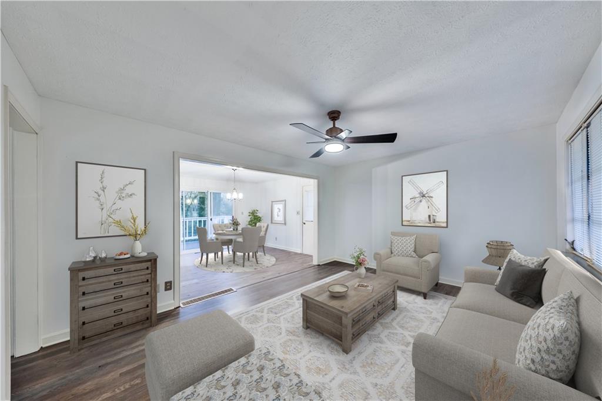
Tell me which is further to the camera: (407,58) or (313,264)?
(313,264)

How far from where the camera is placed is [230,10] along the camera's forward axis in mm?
1284

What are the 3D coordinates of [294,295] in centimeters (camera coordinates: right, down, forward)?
(-11, 150, 349)

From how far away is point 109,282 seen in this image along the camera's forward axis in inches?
93.7

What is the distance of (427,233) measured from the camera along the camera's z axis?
166 inches

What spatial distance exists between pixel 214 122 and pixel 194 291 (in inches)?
109

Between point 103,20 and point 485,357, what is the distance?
2.89 meters

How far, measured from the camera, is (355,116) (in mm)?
2703

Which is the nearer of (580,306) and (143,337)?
(580,306)

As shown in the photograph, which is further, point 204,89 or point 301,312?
point 301,312

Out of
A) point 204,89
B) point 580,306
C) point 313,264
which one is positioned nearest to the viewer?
point 580,306

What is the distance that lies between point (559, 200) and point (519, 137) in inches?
41.3

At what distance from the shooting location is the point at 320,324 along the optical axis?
2406 mm

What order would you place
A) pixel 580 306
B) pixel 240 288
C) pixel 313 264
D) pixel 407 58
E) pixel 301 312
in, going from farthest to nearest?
pixel 313 264 → pixel 240 288 → pixel 301 312 → pixel 407 58 → pixel 580 306

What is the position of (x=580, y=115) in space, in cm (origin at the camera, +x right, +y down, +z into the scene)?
(256, -78, 202)

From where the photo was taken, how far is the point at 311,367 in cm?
197

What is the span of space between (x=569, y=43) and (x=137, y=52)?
121 inches

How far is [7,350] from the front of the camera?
146 cm

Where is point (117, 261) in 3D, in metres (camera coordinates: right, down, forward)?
(-2.04, 0.68, 2.45)

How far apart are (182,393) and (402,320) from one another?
2466mm

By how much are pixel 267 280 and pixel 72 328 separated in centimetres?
263

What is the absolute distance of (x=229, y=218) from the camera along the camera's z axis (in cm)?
826

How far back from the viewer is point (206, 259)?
5.43 m
